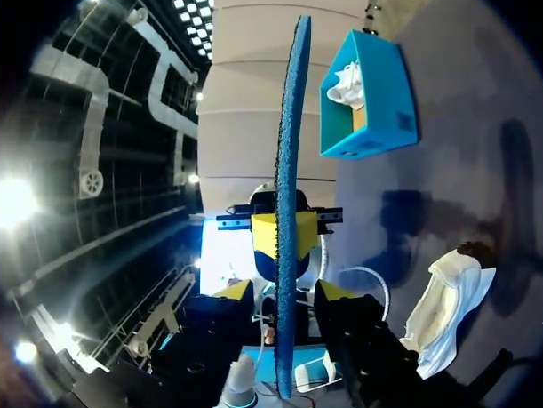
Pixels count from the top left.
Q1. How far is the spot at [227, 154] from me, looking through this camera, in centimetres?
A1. approximately 184.4 centimetres

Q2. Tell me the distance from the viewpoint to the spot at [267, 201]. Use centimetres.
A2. approximately 21.2 centimetres

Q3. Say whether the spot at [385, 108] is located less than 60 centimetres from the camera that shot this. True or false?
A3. true

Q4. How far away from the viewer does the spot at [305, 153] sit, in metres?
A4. approximately 1.822 metres

